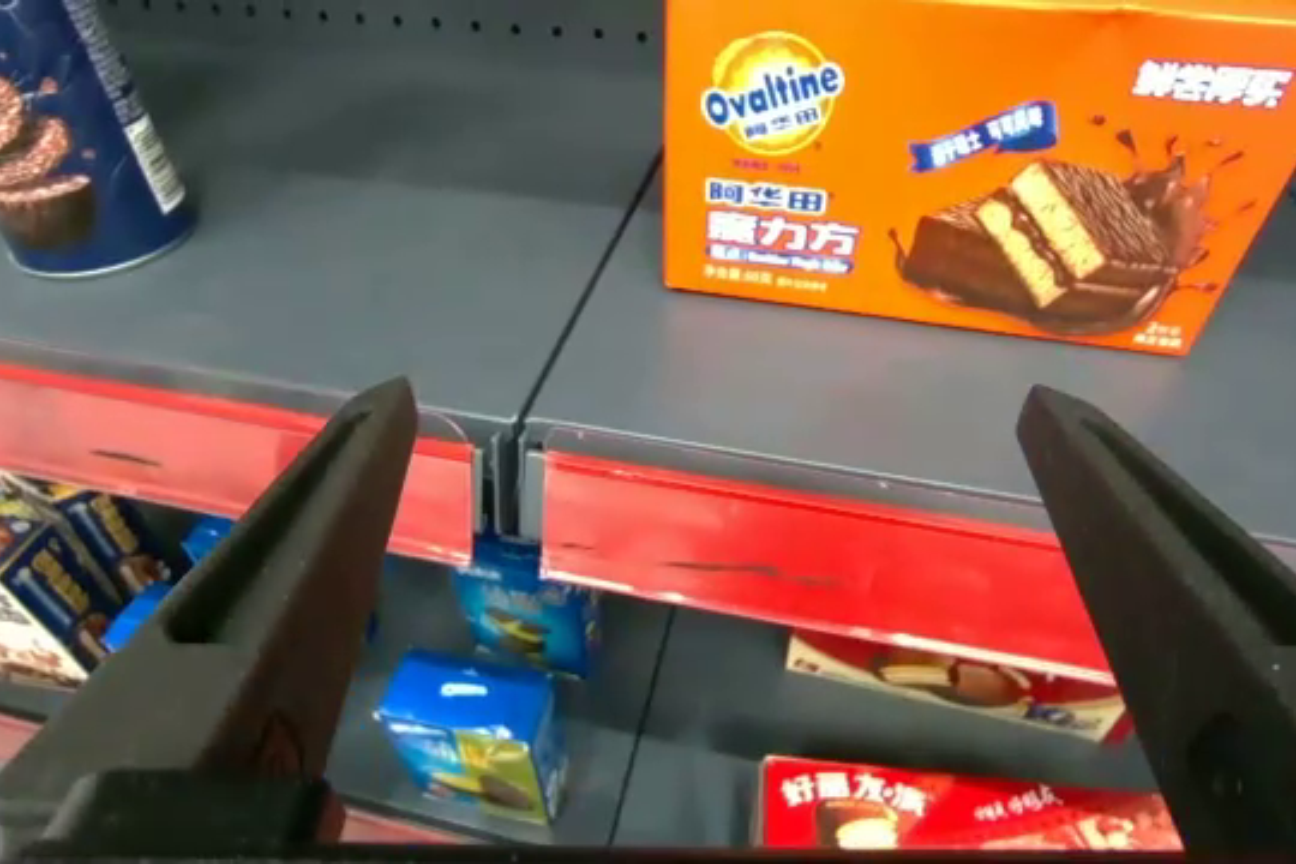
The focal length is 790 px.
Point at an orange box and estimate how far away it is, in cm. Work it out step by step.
Position in the image: (1006, 157)
Endpoints: (663, 177), (1290, 177)
Apparent size = 1290 - 663 = 627 px
Actual size ~ 17.6 cm
Depth = focal length * actual size / apparent size = 790 * 17.6 / 627 = 22.2 cm
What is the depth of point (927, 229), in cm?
24.3
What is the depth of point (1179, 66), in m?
0.20
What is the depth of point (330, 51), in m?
0.45
